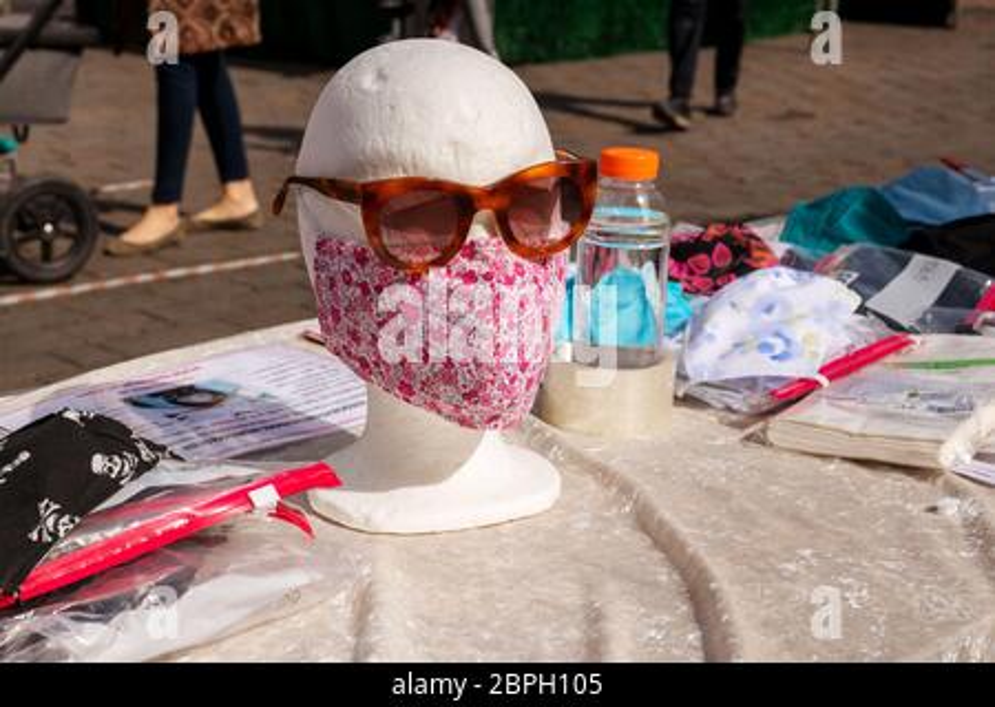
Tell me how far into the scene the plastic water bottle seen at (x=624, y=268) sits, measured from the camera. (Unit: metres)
About 1.507 m.
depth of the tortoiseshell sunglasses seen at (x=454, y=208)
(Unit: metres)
About 1.197 m.
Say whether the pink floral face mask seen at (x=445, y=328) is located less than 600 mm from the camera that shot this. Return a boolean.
False
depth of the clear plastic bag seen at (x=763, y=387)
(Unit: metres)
About 1.456 m.
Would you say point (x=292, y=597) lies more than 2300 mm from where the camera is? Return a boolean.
False
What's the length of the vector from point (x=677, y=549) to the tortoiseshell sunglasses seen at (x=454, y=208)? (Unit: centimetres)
About 23.8 cm.
